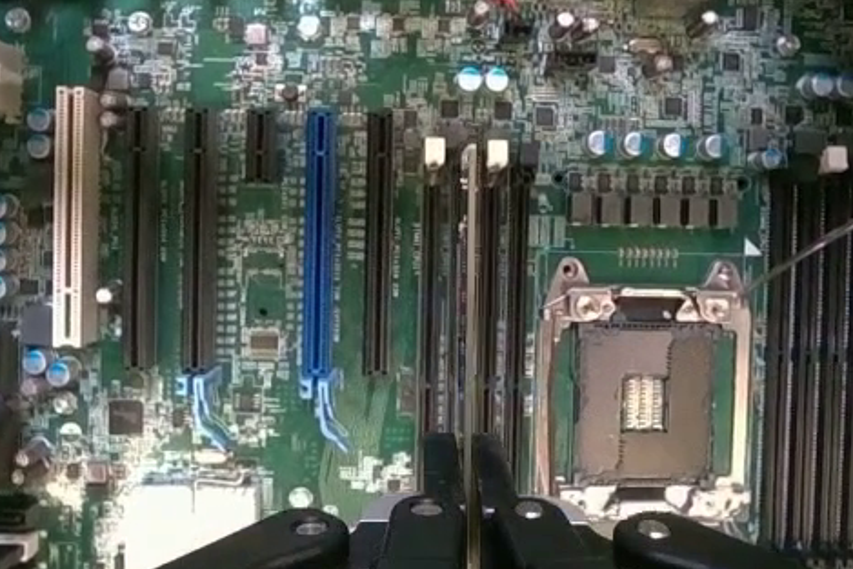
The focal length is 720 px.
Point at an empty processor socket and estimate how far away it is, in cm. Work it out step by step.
Position in the image: (655, 393)
Opposite edges: (647, 328), (647, 484)
Span in the image = 484 - 328 = 156 px
Actual span: about 5.6 cm
Depth = focal length * actual span / span in the image = 720 * 5.6 / 156 = 25.8 cm
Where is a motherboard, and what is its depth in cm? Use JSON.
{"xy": [262, 319], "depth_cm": 25.1}
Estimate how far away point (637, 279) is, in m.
0.254
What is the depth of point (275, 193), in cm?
25.0
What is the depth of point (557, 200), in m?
0.253
